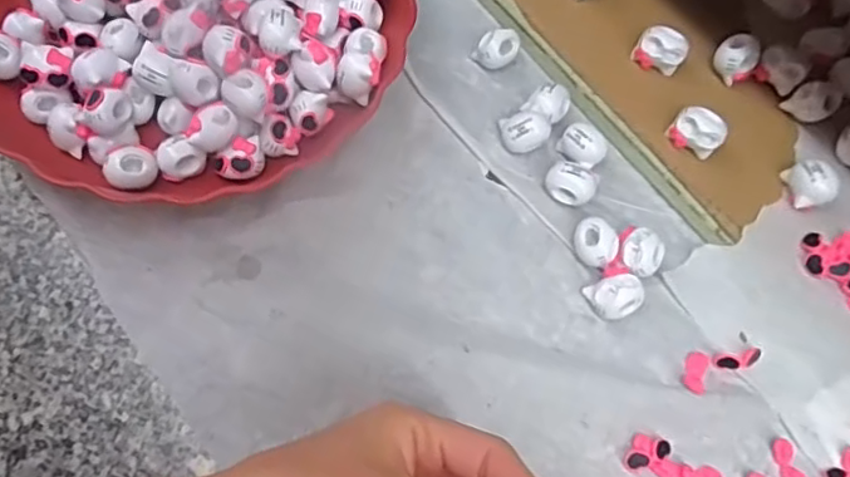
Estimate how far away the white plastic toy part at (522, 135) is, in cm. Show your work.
Edges: (498, 129), (552, 129)
Physical size ≈ 3.0 cm
Size in the image = 552 - 498 = 54 px
Focal length ≈ 700 px
Depth = focal length * physical size / size in the image = 700 * 3.0 / 54 = 38.9 cm
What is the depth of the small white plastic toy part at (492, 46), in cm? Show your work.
Edges: (472, 51), (520, 51)
Physical size ≈ 2.8 cm
Size in the image = 520 - 472 = 48 px
Depth = focal length * physical size / size in the image = 700 * 2.8 / 48 = 40.8 cm
